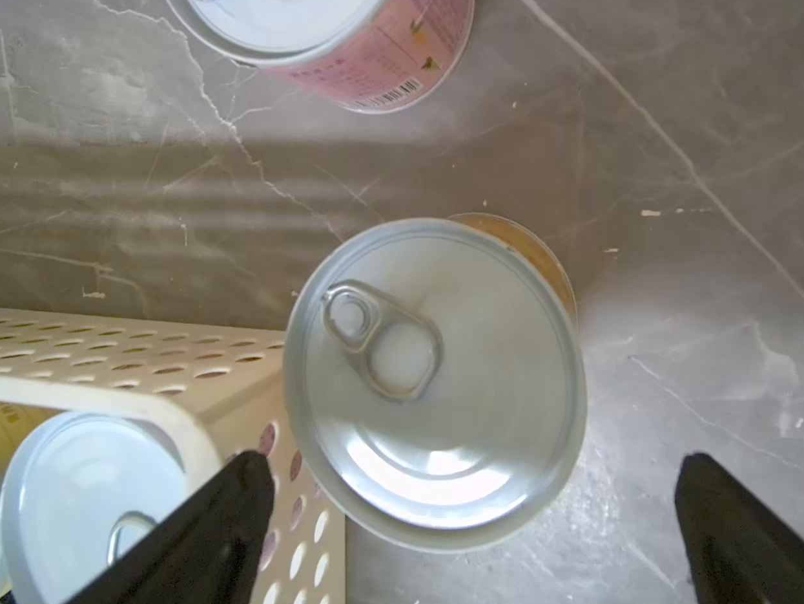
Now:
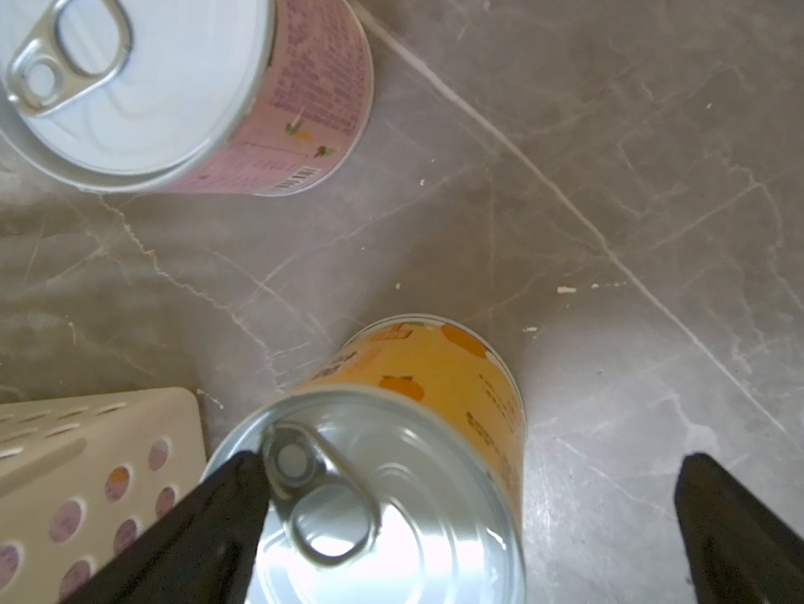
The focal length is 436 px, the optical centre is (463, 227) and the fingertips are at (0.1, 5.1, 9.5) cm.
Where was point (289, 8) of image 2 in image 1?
out of view
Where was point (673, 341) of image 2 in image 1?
[757, 269]
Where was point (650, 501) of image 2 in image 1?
[723, 426]
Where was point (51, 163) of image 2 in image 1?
[212, 40]
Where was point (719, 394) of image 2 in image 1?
[801, 324]
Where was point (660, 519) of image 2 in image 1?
[732, 444]
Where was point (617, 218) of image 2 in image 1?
[707, 144]
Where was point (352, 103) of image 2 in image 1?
[458, 20]
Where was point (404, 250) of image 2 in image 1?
[493, 169]
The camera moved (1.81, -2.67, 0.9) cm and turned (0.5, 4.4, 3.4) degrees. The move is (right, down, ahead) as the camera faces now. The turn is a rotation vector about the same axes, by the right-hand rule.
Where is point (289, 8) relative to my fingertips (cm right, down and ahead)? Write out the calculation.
Match in image 1: out of view, so can't triangulate
Depth ≈ 9.8 cm
Right of the camera ≈ -3.9 cm
Down from the camera ≈ -4.6 cm
From the fingertips = (right, down, depth) - fingertips = (-3.9, -4.6, 9.8) - (0.1, 5.1, 9.5) = (-4.0, -9.7, 0.3) cm
Would the fingertips close on that exact spot? no
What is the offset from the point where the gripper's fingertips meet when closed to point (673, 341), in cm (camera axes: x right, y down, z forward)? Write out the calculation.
Match in image 1: (757, 269)
Lens distortion: small
Without the rotation = (757, 269) rotated by (-0.5, -4.4, -3.4) degrees = (713, 255)
Disparity in y = 255 - 341 = -86 px
Pixels from centre = 255 - 227 = 28 px
Depth = (focal length · move down - pixels from centre · move ahead) / disparity = (436 · (-2.67) - 28 · 0.9) / (-86) = (-1164.12 - 25.2) / (-86) = -1189.32 / (-86) = 13.8 cm
Right of the camera ≈ 6.6 cm
Down from the camera ≈ 3.4 cm
From the fingertips = (right, down, depth) - fingertips = (6.6, 3.4, 13.8) - (0.1, 5.1, 9.5) = (6.5, -1.7, 4.3) cm
Would the fingertips close on that exact spot? no
